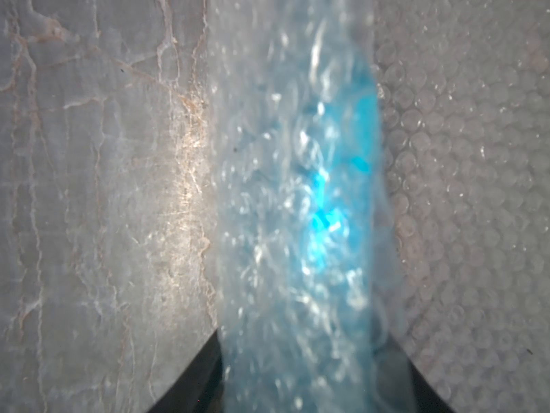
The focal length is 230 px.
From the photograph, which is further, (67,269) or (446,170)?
(67,269)

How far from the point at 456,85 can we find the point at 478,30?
3.0cm

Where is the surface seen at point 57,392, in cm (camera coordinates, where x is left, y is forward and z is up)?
(11.2, 13.3, -9.0)

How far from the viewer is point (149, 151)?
0.422 feet

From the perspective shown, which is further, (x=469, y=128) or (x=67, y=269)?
(x=67, y=269)

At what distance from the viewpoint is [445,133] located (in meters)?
0.110

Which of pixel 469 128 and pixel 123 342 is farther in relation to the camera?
pixel 123 342

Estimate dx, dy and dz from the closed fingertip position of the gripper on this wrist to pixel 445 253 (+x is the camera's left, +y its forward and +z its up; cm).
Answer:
(-7.7, 1.4, 2.7)

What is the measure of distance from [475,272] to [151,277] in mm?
167

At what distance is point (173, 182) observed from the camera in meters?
0.127

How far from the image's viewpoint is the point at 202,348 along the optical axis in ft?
0.258

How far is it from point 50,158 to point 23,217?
3.2cm

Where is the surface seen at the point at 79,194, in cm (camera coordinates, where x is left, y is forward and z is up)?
(10.3, 13.3, 0.6)

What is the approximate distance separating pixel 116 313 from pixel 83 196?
0.060 m

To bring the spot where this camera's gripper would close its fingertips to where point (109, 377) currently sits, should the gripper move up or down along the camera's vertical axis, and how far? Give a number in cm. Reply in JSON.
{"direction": "down", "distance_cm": 3.4}

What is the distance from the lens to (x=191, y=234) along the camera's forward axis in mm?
126

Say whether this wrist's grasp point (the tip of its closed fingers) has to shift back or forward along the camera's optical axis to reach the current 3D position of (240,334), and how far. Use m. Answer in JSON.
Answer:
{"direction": "back", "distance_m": 0.020}

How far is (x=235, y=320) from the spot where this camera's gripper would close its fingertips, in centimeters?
3.1

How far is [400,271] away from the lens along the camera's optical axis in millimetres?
112

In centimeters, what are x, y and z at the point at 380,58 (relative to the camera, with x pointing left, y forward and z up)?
(-5.5, 11.4, 7.1)

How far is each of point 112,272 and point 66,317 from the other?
3.3cm

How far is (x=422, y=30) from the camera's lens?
0.112 m

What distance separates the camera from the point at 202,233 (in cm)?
12.5

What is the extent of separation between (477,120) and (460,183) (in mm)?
32

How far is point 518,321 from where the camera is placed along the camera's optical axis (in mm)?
107
